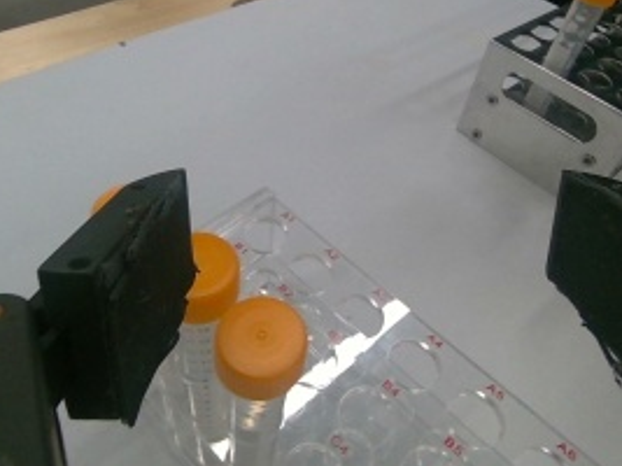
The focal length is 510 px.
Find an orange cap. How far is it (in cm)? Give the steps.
Position in the image: (262, 341)
Endpoints: (260, 297), (260, 399)
Size in the image = 399 − 297 = 102 px
Real size ≈ 2.2 cm
Distance = focal length × real size / size in the image = 510 × 2.2 / 102 = 11.0 cm
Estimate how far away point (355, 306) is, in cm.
18.0
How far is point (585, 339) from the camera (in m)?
0.259
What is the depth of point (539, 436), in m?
0.154
